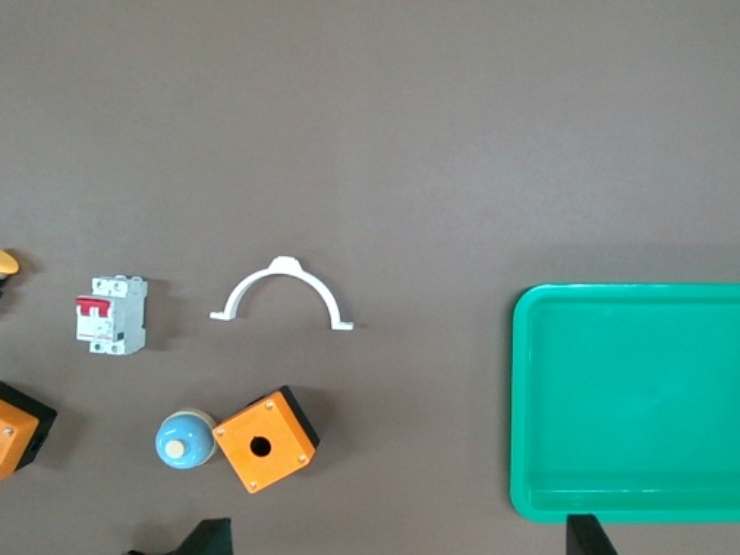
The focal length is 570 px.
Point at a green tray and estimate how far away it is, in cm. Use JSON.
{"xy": [666, 397], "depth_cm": 63.2}
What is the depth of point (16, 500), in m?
0.646
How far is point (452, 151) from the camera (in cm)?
59.7
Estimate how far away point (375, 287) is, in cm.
61.6
